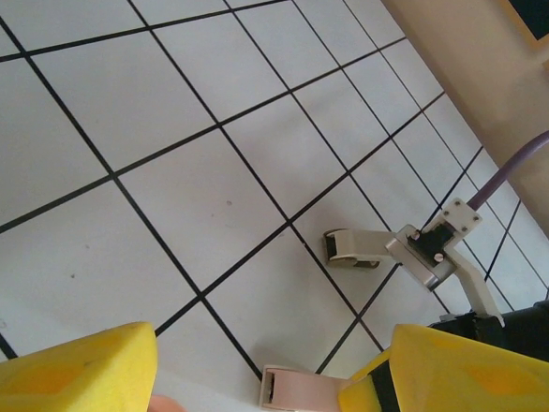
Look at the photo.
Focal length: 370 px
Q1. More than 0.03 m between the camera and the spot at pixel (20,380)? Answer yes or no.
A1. Yes.

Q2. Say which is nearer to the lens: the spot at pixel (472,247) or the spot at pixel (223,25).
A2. The spot at pixel (223,25).

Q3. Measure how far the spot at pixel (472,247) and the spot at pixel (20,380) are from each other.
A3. 0.475 m.

